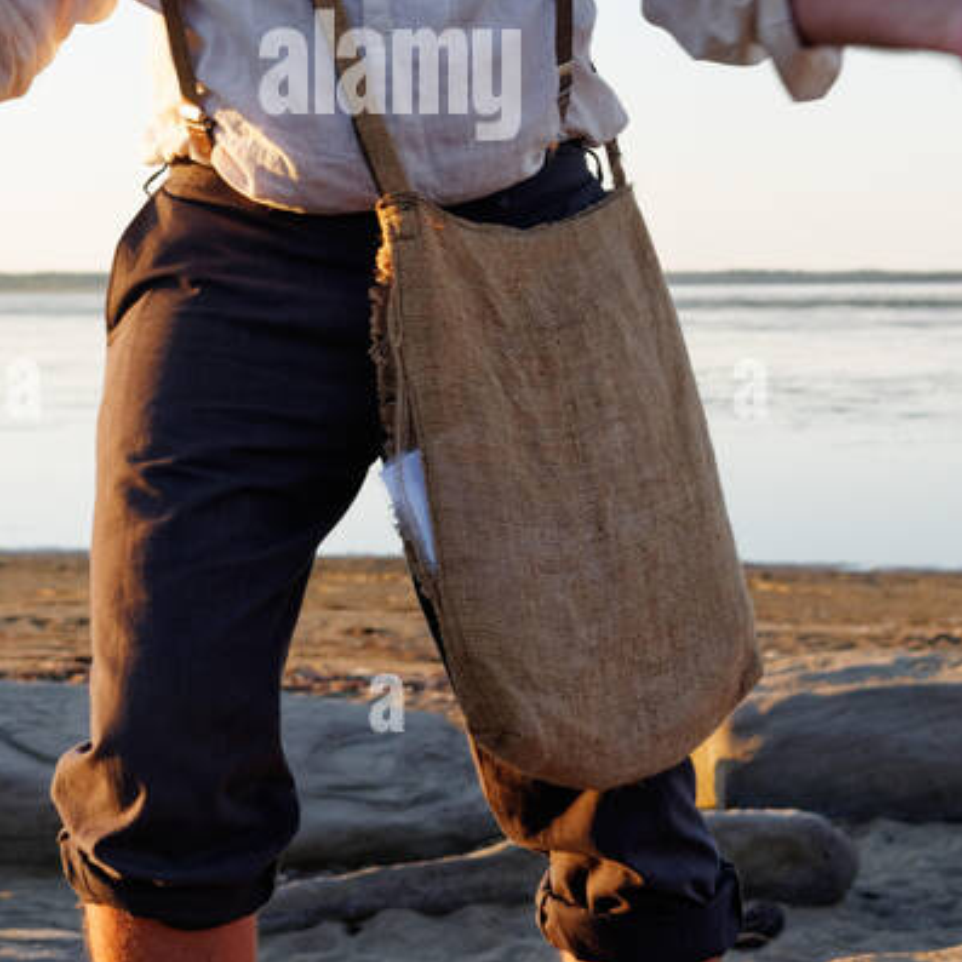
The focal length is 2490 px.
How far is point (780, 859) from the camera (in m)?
5.875
